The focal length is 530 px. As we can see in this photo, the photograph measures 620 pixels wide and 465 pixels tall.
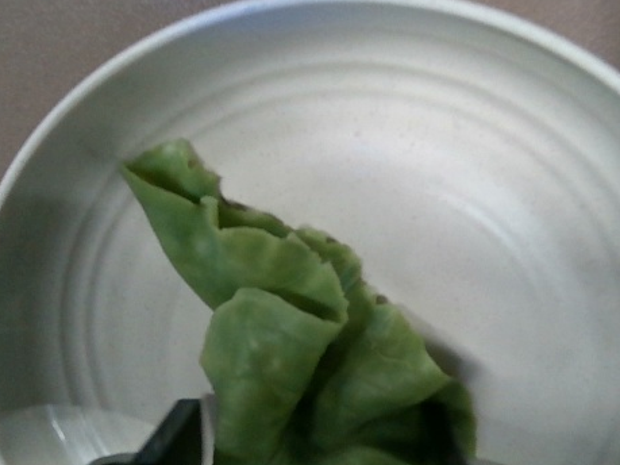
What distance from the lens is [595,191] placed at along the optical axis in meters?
0.116

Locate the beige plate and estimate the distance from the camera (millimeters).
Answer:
(555, 222), 123 millimeters

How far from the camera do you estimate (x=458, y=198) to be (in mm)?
127

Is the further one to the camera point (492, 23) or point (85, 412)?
point (85, 412)

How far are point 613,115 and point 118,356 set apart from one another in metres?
0.143

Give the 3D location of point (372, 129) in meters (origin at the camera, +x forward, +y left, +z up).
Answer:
(0.125, -0.015, 0.025)

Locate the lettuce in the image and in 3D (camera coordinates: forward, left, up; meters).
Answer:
[300, 411], at (0.134, 0.002, -0.046)

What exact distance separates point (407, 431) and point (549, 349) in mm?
44

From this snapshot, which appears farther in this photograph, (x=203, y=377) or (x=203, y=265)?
(x=203, y=377)

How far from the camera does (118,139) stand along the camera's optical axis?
13.1 centimetres

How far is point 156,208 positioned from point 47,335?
0.054 meters

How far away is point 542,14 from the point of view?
0.394 feet

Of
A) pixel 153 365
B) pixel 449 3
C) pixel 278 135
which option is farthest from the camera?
pixel 153 365

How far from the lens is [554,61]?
110mm

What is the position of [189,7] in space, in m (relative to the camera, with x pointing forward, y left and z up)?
(0.132, 0.030, 0.056)

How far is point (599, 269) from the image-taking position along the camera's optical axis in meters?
0.123

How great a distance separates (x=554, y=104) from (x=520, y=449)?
96 mm

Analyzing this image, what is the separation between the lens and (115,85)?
0.407ft

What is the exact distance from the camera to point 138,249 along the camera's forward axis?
142 mm
